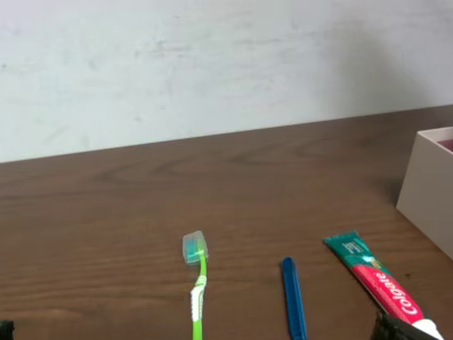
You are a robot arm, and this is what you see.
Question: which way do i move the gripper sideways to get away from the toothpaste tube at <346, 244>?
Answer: left

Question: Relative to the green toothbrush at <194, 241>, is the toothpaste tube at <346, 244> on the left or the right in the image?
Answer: right

